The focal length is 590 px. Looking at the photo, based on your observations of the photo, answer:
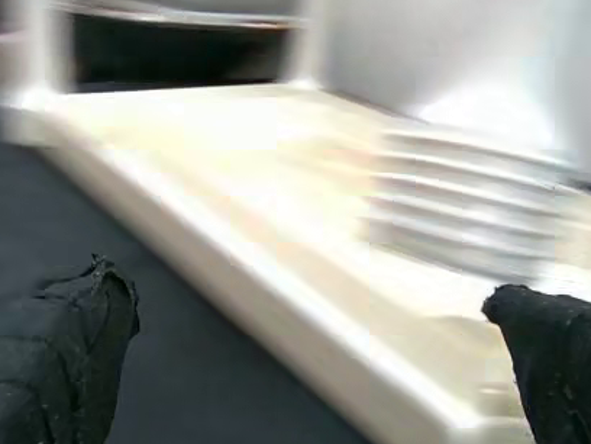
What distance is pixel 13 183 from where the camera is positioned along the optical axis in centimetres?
37.9

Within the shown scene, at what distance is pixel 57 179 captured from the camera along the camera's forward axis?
1.289 feet

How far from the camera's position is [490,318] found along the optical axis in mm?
104

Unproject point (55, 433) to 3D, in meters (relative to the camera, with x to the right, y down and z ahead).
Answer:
(-0.028, 0.025, 0.068)

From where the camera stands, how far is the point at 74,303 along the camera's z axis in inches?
3.13

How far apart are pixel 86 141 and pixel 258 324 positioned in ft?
0.663

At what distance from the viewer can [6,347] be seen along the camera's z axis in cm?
6.9

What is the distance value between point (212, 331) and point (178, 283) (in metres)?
0.040

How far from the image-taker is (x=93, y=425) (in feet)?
0.258

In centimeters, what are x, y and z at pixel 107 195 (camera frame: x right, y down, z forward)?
(-12.0, -1.7, 37.1)

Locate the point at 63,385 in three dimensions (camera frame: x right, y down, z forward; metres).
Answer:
(-0.028, 0.020, 0.070)

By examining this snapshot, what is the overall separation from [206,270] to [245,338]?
0.045 m

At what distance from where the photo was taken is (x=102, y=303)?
86 mm

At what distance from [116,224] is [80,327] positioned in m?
0.285

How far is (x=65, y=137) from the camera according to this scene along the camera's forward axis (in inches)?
16.32

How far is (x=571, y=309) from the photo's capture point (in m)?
0.084

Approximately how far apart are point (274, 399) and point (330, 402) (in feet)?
0.079
